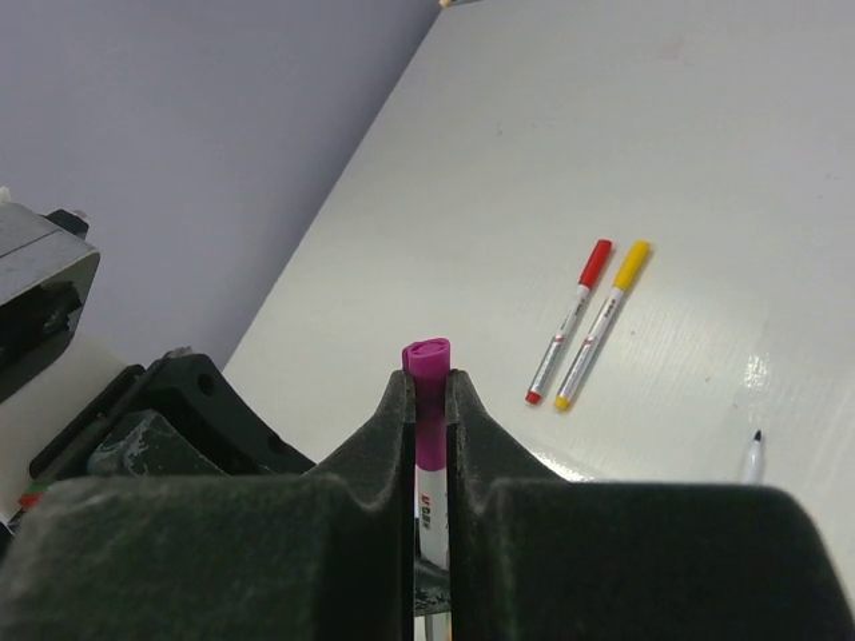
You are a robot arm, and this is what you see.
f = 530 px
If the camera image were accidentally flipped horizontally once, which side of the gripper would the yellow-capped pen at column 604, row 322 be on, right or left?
left
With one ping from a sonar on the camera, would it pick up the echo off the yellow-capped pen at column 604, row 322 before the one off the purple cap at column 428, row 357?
no
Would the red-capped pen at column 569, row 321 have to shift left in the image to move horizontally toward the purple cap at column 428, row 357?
yes
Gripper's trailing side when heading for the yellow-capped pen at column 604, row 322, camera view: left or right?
left
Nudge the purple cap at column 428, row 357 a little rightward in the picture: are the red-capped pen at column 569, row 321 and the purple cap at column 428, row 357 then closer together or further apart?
closer together
